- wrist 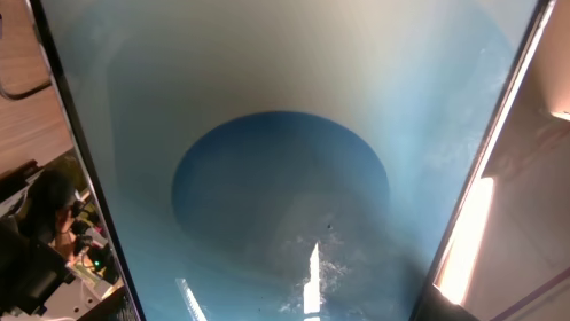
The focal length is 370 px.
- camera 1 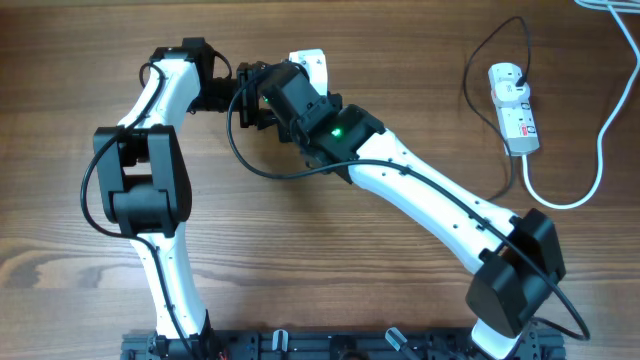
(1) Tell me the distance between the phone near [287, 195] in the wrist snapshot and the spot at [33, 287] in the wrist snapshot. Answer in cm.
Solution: Roughly 51.6 cm.
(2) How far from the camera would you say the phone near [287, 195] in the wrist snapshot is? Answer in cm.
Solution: Roughly 7.6 cm.
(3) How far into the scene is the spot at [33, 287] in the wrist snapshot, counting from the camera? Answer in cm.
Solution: Roughly 45.3 cm.
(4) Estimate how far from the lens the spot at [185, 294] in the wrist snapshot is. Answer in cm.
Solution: Roughly 9.0 cm.
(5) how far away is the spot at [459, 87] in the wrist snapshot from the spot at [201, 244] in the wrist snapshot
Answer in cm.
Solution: Roughly 6.0 cm.
